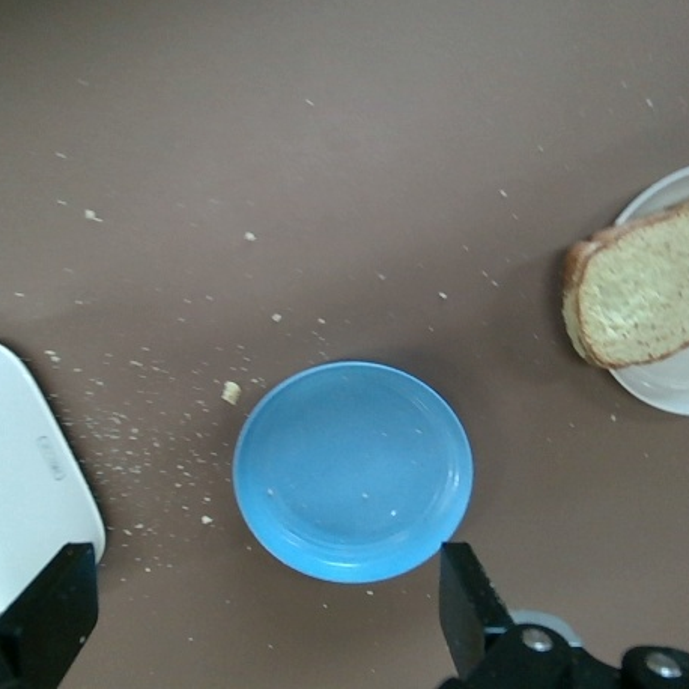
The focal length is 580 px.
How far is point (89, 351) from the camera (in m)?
0.49
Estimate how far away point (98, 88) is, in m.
0.45
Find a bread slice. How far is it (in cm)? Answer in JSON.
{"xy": [652, 291], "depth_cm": 42.9}
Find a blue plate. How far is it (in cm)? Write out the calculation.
Location: (354, 464)
Edges: (233, 471), (471, 471)
Span in pixels = 471 - 233 = 238 px
Actual span ≈ 19.7 cm
Distance = focal length × actual span / span in pixels = 580 × 19.7 / 238 = 48.0 cm
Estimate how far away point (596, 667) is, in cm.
10.3
